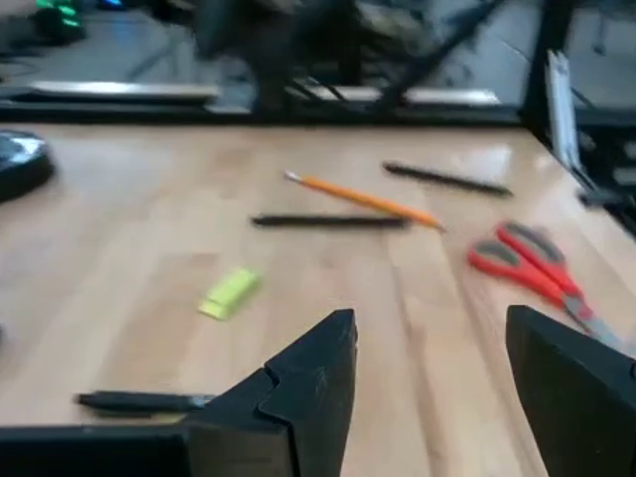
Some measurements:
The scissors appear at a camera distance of 37.6 centimeters.
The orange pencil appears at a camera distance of 44.9 centimeters.
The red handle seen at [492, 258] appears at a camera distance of 38.6 centimeters.
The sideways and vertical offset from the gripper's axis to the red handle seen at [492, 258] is 7.9 centimeters to the right and 8.9 centimeters down.
